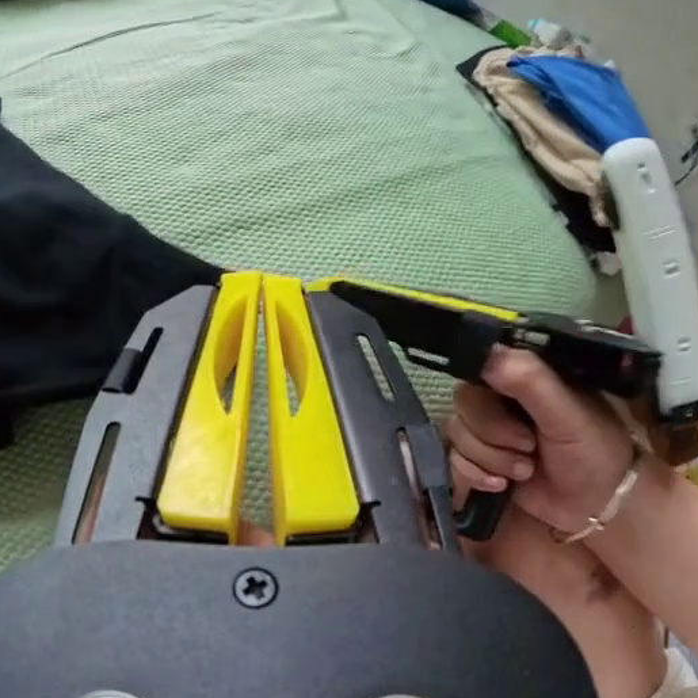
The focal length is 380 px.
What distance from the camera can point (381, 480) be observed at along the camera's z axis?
0.247ft

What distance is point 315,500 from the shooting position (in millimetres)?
70

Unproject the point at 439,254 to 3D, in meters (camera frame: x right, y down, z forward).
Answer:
(0.091, -0.090, 0.362)

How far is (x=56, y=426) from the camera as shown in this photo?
20.1 centimetres

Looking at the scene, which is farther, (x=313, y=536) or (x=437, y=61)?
(x=437, y=61)

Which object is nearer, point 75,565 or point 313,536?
point 75,565

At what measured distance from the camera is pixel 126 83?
0.353 meters

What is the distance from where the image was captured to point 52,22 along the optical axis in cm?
41.9

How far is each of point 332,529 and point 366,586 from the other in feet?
0.054

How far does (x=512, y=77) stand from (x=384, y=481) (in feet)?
2.021

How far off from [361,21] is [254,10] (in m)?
0.245

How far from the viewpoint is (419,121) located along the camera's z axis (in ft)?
1.540

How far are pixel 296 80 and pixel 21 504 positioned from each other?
58.0 cm

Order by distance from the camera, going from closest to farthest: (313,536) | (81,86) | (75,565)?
(75,565) < (313,536) < (81,86)

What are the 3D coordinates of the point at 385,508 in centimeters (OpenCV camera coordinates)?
(0.8, 3.1, 7.1)

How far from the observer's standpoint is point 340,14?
25.96 inches

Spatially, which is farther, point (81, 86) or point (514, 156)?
point (514, 156)

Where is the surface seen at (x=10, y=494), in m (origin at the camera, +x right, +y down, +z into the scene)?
(-0.215, 0.107, 0.176)

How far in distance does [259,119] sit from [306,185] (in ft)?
0.404

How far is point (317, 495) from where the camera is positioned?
71 mm

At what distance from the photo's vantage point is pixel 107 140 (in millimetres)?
306

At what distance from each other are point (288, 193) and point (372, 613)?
1.172ft

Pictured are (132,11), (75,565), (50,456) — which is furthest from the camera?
(132,11)
